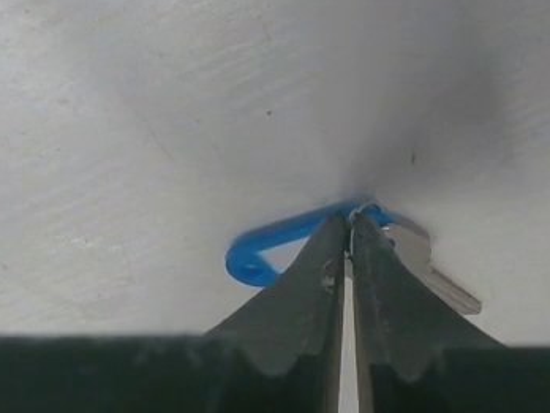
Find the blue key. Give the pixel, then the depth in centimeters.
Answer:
(263,247), 17.1 centimeters

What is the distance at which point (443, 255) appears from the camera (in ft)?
0.557

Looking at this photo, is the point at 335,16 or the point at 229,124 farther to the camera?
the point at 229,124

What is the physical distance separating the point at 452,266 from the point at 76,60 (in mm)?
111

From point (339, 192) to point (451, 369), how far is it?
0.118 m

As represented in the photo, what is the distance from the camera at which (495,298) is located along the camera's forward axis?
182mm

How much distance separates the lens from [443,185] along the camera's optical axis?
0.494 ft

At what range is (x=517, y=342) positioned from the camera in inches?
7.83

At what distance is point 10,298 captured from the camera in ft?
0.660

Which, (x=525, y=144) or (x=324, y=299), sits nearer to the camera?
(x=324, y=299)

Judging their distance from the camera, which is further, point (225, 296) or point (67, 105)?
point (225, 296)

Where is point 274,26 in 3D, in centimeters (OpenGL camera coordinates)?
(0.0, 3.6, -12.3)

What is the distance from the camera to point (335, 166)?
14.9 centimetres

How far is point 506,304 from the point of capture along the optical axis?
0.184 metres

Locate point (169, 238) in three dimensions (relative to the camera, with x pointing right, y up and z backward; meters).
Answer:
(-0.028, -0.008, -0.174)

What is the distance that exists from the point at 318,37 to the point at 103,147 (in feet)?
0.198

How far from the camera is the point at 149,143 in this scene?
149 millimetres

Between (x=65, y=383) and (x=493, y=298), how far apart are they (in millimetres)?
168
